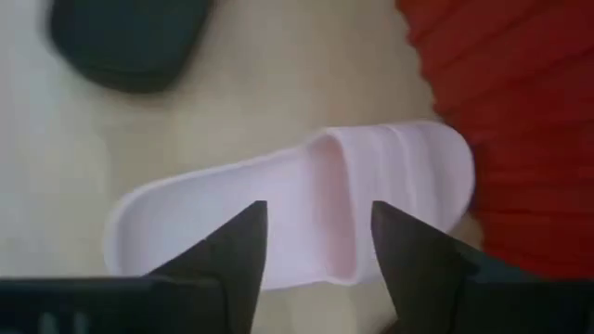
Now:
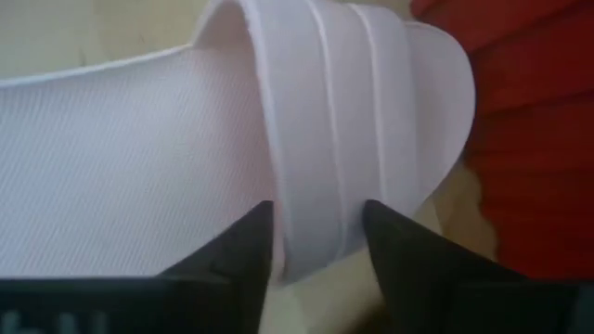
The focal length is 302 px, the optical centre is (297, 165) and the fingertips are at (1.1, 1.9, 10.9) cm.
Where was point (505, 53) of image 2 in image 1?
[494, 150]
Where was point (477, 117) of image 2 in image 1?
[479, 185]
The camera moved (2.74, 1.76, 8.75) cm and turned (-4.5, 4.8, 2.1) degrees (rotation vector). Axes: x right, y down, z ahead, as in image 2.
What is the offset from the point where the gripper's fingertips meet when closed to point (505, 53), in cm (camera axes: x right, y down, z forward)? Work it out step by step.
In image 1: (494, 150)
Lens distortion: small
Without the rotation = (494, 150) rotated by (4.5, -4.8, -2.1) degrees = (460, 121)
Shift in y = 121 - 53 = 68 px
Pixels from centre = 121 - 165 = -44 px
Depth = (focal length * move down - pixels from centre * move ahead) / shift = (302 * 1.76 - (-44) * 8.75) / 68 = (531.52 - (-385)) / 68 = 916.52 / 68 = 13.5 cm
Right of the camera = (x - centre x) * depth / focal length = (505 - 297) * 13.5 / 302 = 9.3 cm
Down from the camera = (y - centre y) * depth / focal length = (53 - 165) * 13.5 / 302 = -5.0 cm
Offset = (right, down, depth) - fingertips = (9.3, -5.0, 13.5) - (1.1, 1.9, 10.9) = (8.2, -6.9, 2.6) cm
Between the fingers? no
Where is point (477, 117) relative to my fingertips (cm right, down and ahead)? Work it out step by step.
In image 1: (479, 185)
Lens distortion: small
Without the rotation = (479, 185) rotated by (4.5, -4.8, -2.1) degrees = (446, 155)
Shift in y = 155 - 117 = 38 px
Pixels from centre = 155 - 165 = -10 px
Depth = (focal length * move down - pixels from centre * move ahead) / shift = (302 * 1.76 - (-10) * 8.75) / 38 = (531.52 - (-87.5)) / 38 = 619.02 / 38 = 16.3 cm
Right of the camera = (x - centre x) * depth / focal length = (477 - 297) * 16.3 / 302 = 9.7 cm
Down from the camera = (y - centre y) * depth / focal length = (117 - 165) * 16.3 / 302 = -2.6 cm
Offset = (right, down, depth) - fingertips = (9.7, -2.6, 16.3) - (1.1, 1.9, 10.9) = (8.6, -4.5, 5.4) cm
Between the fingers? no
